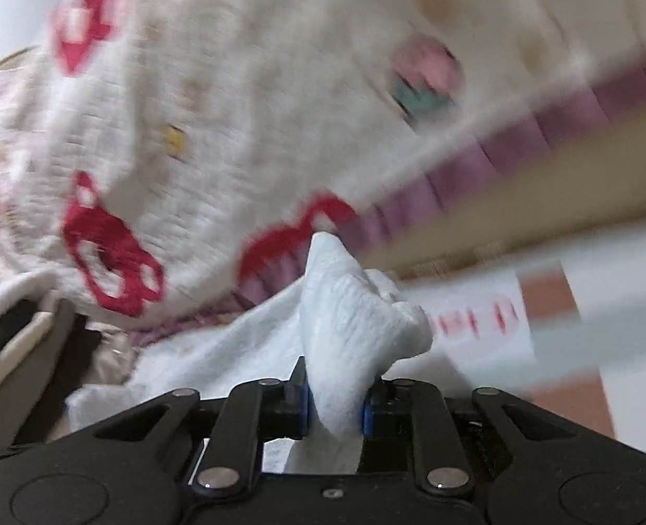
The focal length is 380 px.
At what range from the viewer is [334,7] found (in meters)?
0.31

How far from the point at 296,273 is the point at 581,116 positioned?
366mm

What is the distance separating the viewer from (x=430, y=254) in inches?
16.31

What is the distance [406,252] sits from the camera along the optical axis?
0.42 meters

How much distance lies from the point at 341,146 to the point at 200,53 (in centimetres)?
19.4

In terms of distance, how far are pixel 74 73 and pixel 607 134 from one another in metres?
0.69

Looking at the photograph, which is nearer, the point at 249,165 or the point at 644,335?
the point at 644,335

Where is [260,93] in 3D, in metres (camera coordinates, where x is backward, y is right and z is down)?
(-0.377, -0.066, -0.177)

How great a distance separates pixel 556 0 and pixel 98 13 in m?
0.56

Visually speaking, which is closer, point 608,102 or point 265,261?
point 608,102

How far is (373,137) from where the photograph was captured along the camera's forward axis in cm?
36.5

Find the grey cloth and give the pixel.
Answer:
[354, 313]

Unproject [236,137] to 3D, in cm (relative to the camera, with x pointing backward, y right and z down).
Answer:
(-41.4, -9.7, -14.1)

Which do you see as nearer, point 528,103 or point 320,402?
point 320,402

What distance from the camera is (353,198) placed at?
40.6cm

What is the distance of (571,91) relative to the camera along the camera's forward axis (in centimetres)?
26.4

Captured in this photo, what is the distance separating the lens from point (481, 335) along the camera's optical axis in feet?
1.02

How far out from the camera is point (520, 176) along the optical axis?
0.33 meters
